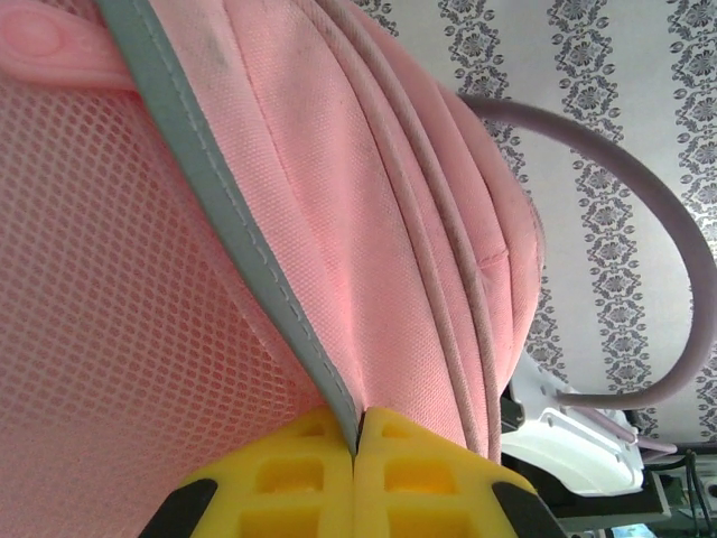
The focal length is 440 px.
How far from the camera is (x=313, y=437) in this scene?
0.243 feet

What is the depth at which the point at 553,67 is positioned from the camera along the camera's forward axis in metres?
0.612

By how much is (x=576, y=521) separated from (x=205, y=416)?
36.9cm

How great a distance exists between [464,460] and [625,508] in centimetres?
34.8

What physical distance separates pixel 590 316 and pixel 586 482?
506 millimetres

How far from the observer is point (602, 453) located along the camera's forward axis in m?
0.293

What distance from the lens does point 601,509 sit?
0.334 m

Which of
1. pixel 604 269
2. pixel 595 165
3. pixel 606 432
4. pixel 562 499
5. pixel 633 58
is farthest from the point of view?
pixel 604 269

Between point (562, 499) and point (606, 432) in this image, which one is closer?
point (606, 432)

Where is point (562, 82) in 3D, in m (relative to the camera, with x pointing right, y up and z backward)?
(0.299, 0.269, -0.617)

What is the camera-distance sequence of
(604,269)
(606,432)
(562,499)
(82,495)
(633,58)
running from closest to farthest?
(82,495), (606,432), (562,499), (633,58), (604,269)

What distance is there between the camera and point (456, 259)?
0.479ft

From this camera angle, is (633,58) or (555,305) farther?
(555,305)

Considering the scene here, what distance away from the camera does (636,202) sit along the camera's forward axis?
657mm

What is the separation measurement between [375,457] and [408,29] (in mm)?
696

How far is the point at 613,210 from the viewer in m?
0.670

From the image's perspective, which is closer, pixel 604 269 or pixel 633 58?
pixel 633 58

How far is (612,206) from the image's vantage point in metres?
0.668

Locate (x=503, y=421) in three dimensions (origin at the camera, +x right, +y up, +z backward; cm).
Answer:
(7.9, -7.7, -22.8)

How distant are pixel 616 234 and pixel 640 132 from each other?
0.506 ft

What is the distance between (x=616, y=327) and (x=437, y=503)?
82.4 centimetres

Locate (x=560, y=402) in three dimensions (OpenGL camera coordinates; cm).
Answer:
(13.3, -8.3, -27.8)

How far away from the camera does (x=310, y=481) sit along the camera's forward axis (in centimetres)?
7.0
